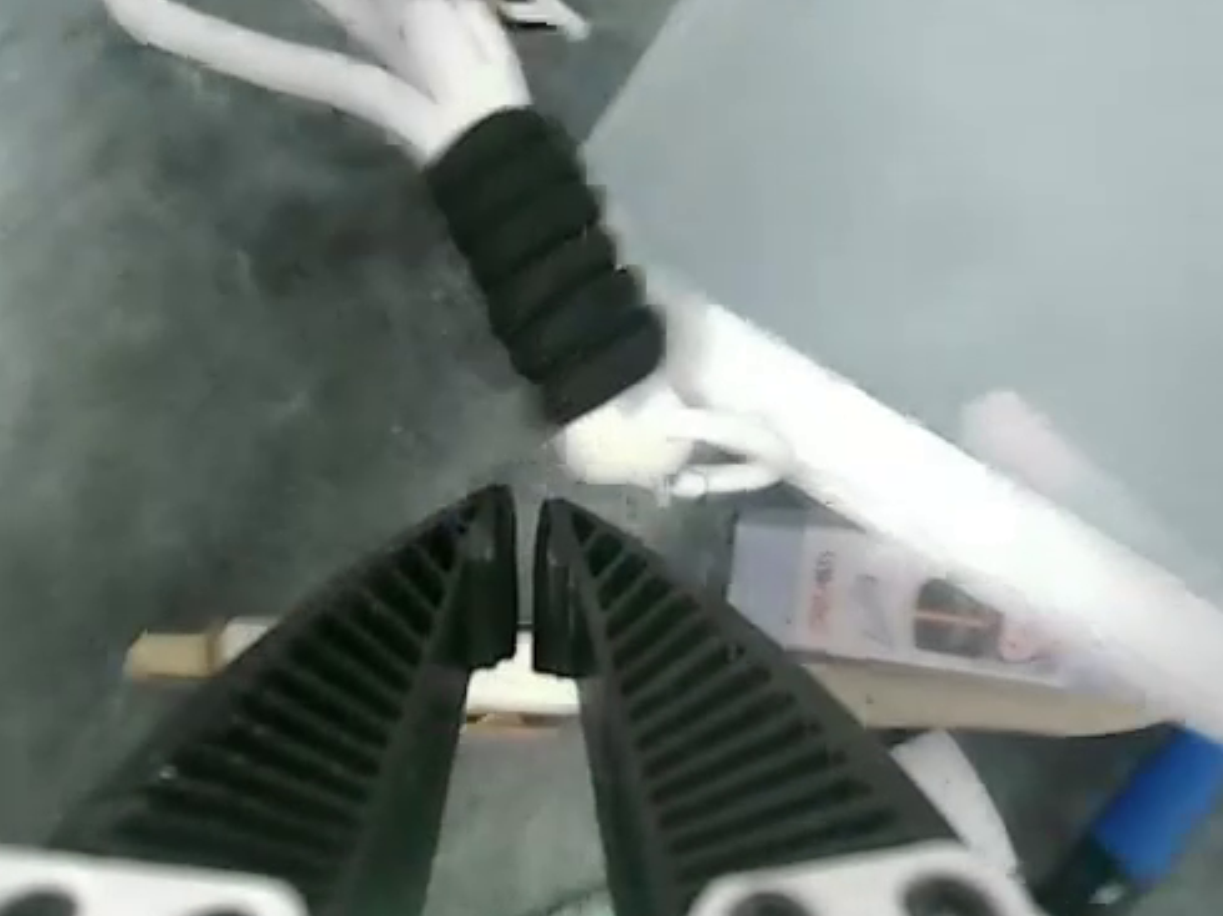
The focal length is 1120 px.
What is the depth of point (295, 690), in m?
0.100
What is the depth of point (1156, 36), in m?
0.170
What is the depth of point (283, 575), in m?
0.168
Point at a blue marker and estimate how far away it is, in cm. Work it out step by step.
Position in the image: (1131, 844)
Endpoints: (1109, 806), (1174, 860)
Span in the image = √((1174 - 1109)² + (860 - 806)²) = 85 px
Physical span ≈ 1.1 cm
Depth = focal length · physical span / span in the image = 1120 · 1.1 / 85 = 14.5 cm
